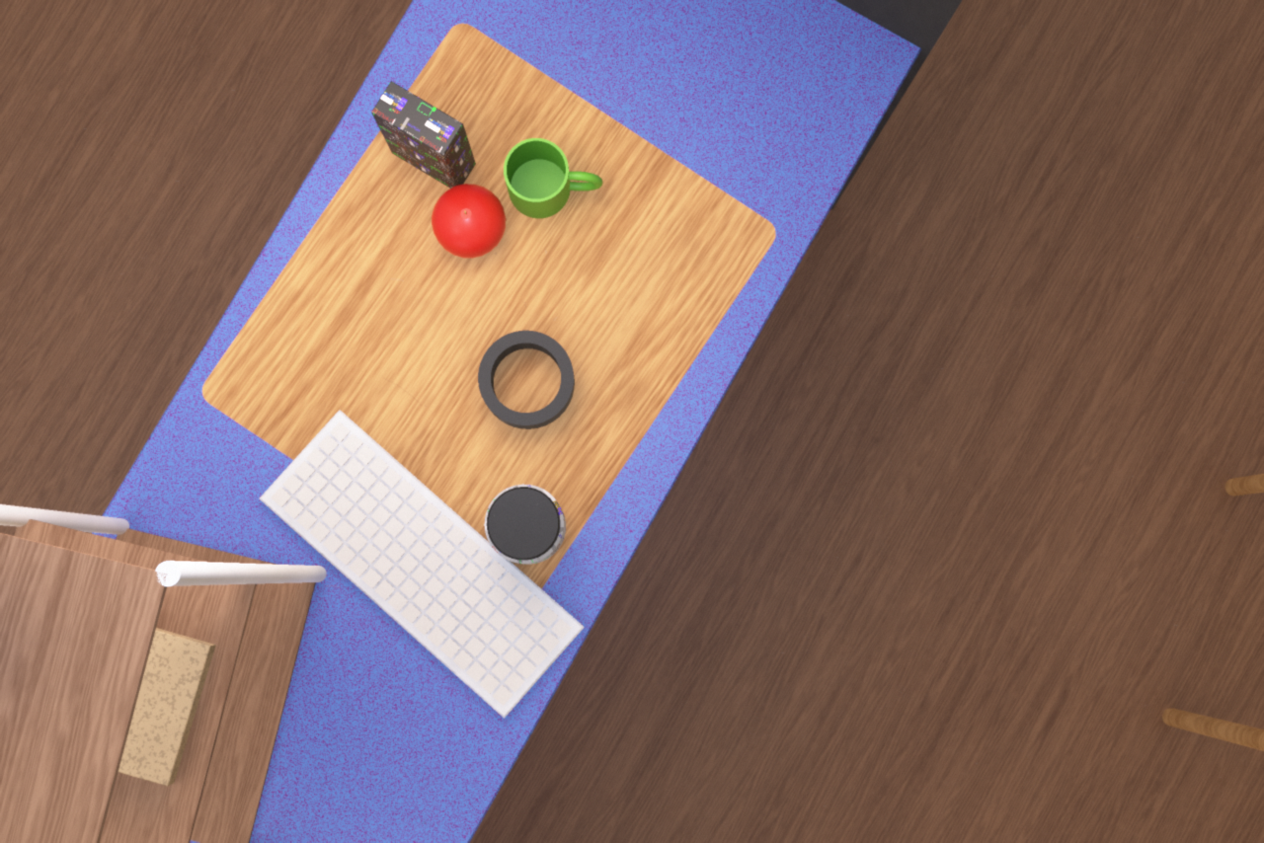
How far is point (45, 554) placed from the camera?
121.0 cm

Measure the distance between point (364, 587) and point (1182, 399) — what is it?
148.3 centimetres

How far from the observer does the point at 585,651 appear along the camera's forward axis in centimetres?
265.4

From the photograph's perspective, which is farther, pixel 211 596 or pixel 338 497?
pixel 338 497

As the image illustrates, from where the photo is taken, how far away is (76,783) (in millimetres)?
1195

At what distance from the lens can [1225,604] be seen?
2.676 m

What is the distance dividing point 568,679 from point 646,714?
134 millimetres

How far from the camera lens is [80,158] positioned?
2.714m

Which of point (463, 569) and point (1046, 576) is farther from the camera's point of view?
point (1046, 576)

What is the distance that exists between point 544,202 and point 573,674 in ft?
3.467

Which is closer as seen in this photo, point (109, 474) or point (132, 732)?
point (132, 732)

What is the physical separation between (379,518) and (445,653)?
163 millimetres

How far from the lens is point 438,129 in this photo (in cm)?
171.4

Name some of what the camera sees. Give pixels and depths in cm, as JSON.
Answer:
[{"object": "mug", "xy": [542, 178], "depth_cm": 188.0}]

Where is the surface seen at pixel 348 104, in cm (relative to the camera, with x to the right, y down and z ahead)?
(-46.0, -51.4, 272.8)

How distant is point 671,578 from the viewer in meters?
2.667

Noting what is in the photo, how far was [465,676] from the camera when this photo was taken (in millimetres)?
1819

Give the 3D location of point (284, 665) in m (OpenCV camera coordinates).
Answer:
(-0.376, 0.265, 1.823)
